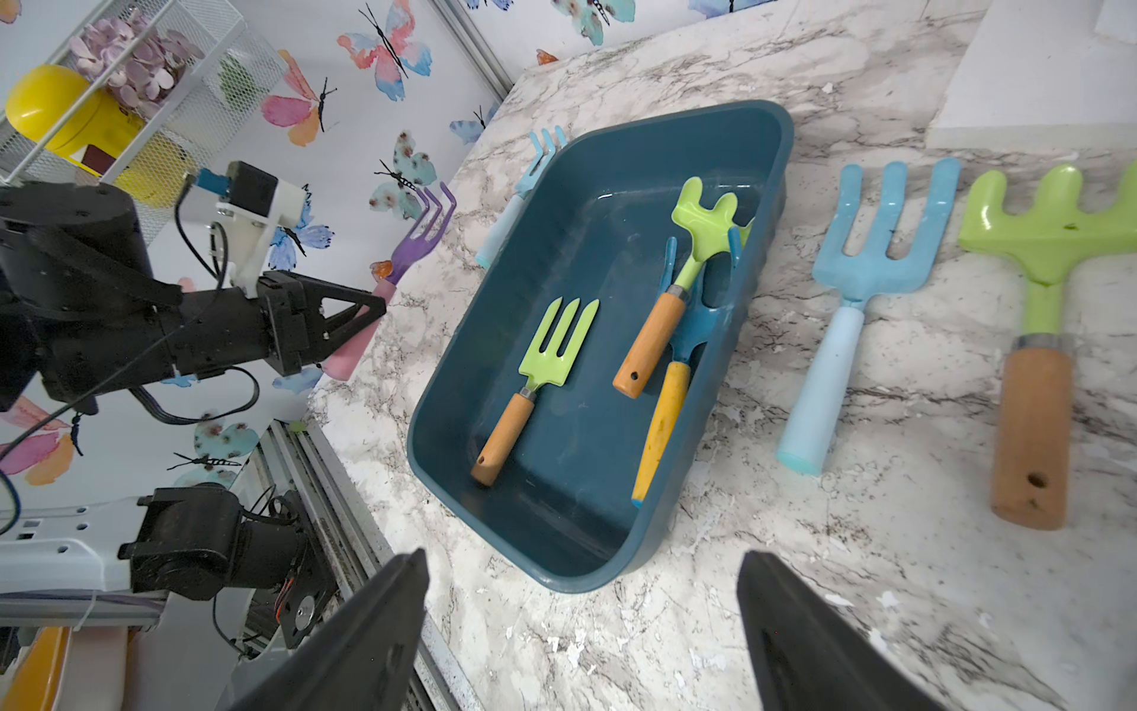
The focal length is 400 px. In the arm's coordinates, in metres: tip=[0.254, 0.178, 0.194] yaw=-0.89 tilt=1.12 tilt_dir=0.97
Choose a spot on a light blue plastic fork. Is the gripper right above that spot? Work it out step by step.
Light blue plastic fork: pixel (866, 275)
Going straight down, the gripper lands at: (739, 613)
Offset right in the picture ≈ 0.121 m
Offset up in the picture ≈ 0.178 m
Picture right, in the arm's axes = (cos(yaw), sin(yaw)) = (cos(-0.89), sin(-0.89)) = (0.629, -0.777)
Picture up, in the arm's axes = (-sin(yaw), cos(yaw)) = (0.777, 0.629)
Move = offset right * picture right + offset up * picture up = 0.121 * (0.629, -0.777) + 0.178 * (0.777, 0.629) = (0.214, 0.018) m
New position = tip + move = (0.254, 0.178) + (0.214, 0.018) = (0.468, 0.196) m
Length of the move = sqrt(0.214^2 + 0.018^2) = 0.215 m
Lined up (within 0.02 m)? 0.215 >= 0.02, so no
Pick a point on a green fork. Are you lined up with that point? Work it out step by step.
Green fork: pixel (546, 368)
Going straight down, the gripper lands at: (739, 613)
Offset right in the picture ≈ -0.135 m
Offset up in the picture ≈ 0.188 m
Picture right, in the arm's axes = (cos(yaw), sin(yaw)) = (cos(-0.89), sin(-0.89)) = (0.629, -0.777)
Picture up, in the arm's axes = (-sin(yaw), cos(yaw)) = (0.777, 0.629)
Move = offset right * picture right + offset up * picture up = -0.135 * (0.629, -0.777) + 0.188 * (0.777, 0.629) = (0.061, 0.223) m
New position = tip + move = (0.254, 0.178) + (0.061, 0.223) = (0.315, 0.401) m
Length of the move = sqrt(0.061^2 + 0.223^2) = 0.231 m
Lined up (within 0.02 m)? 0.231 >= 0.02, so no
